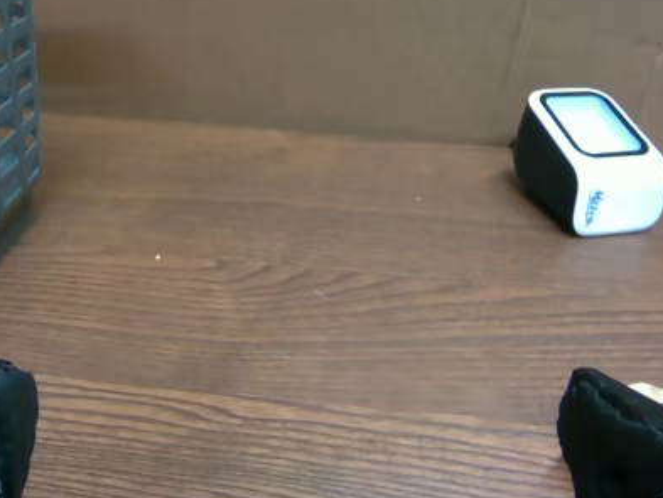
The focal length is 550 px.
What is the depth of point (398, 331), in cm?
34.7
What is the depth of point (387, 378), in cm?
31.3
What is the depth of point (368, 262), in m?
0.410
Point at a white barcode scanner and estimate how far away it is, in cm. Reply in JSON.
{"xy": [594, 161], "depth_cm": 43.6}
